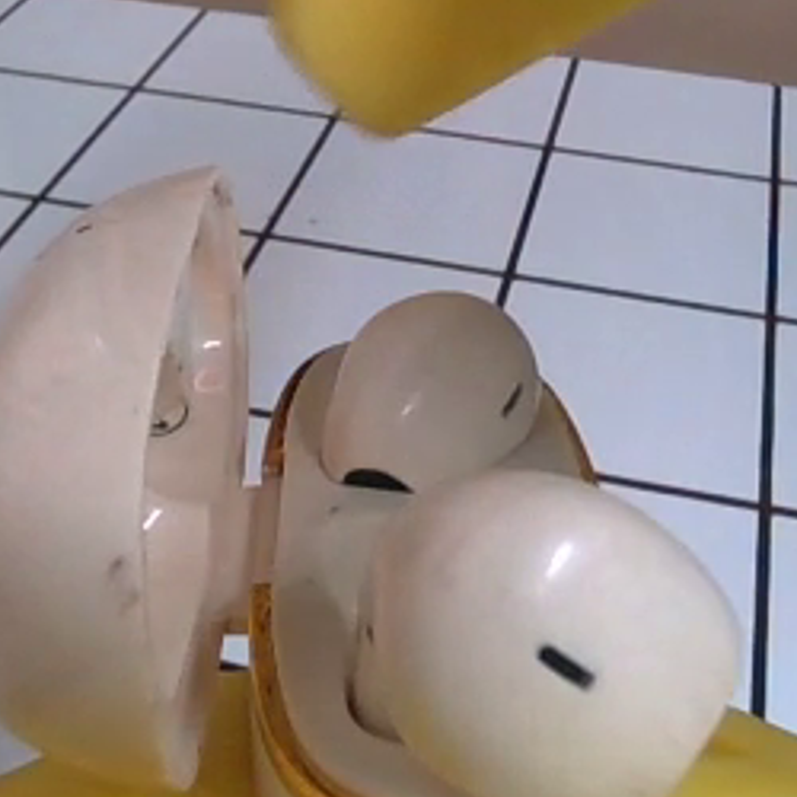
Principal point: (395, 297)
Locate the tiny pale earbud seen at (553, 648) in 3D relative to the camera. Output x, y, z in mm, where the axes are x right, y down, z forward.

7, 16, 56

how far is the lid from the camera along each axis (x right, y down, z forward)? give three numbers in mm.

-15, 8, 61

